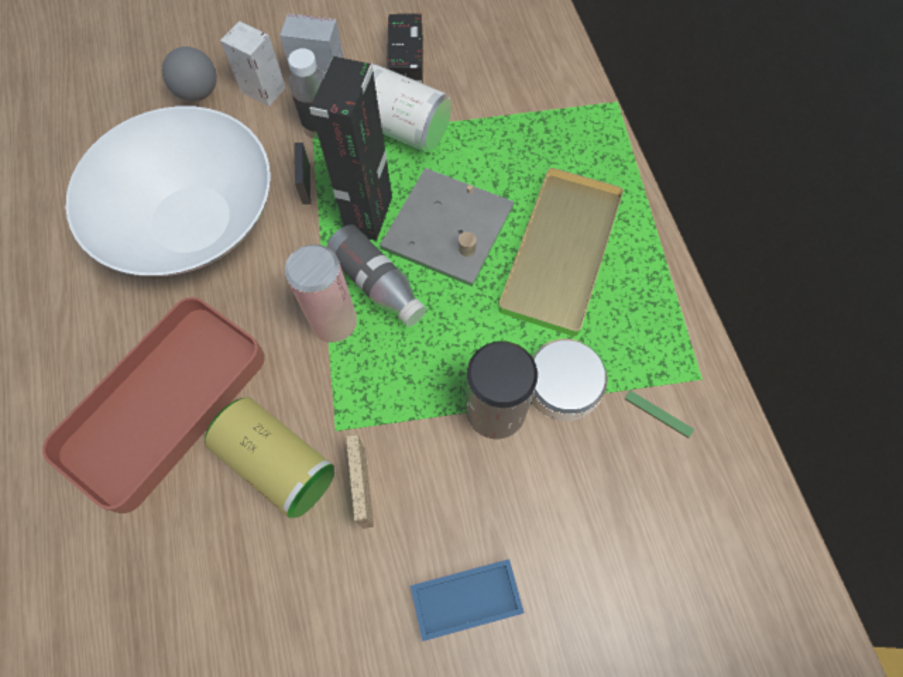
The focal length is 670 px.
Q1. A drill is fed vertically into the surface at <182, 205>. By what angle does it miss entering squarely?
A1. 0°

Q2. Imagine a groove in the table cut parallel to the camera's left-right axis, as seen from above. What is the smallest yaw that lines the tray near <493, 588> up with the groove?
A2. 14°

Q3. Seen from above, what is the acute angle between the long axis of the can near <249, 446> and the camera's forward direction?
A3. 51°

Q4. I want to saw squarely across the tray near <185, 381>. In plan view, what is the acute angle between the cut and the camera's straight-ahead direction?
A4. 54°

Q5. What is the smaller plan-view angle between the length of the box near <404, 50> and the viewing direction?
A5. 0°

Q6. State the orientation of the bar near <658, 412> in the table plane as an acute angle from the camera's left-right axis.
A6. 35°

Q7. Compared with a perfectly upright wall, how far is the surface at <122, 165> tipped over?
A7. 43°

